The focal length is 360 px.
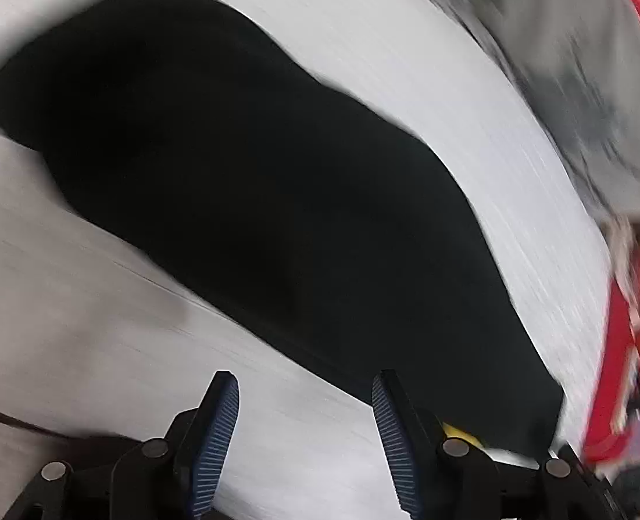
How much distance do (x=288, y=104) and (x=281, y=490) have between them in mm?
209

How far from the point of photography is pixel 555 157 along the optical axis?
1.474 ft

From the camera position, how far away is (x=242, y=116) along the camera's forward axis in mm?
158

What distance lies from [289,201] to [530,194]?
1.073 feet

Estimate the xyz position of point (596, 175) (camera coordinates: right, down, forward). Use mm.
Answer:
(454, -149, 450)

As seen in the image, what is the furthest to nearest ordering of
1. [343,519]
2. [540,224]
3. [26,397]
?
[540,224], [343,519], [26,397]

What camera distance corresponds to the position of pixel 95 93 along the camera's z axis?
0.398 feet

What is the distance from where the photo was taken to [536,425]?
308mm

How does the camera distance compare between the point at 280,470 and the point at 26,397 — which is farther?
the point at 280,470

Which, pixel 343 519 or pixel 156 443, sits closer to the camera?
pixel 156 443

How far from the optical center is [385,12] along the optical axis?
0.27m

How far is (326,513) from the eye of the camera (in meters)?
0.19

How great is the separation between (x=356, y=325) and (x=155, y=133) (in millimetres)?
139

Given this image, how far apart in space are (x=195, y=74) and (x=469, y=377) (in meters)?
0.27

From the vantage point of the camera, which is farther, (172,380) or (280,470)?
(280,470)

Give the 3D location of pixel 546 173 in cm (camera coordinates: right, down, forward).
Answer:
(31.0, -12.4, 41.0)

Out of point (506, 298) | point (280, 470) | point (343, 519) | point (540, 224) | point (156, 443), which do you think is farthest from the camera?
point (540, 224)

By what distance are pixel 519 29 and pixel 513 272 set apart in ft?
1.02

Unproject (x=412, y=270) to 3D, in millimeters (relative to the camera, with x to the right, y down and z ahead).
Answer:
(56, 6, 213)

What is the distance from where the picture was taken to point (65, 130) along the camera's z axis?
0.12m

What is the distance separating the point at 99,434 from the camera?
0.408 ft

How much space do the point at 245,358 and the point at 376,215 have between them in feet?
0.34

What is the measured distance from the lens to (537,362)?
32.2cm
